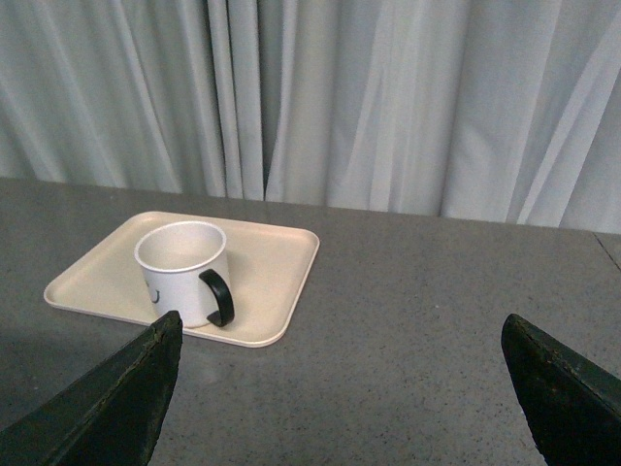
* **forward distance from the jaw tips along the gripper's pointing direction to the mug (centimeters):** 23.6
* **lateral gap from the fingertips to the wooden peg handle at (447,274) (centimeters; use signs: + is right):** Not found.
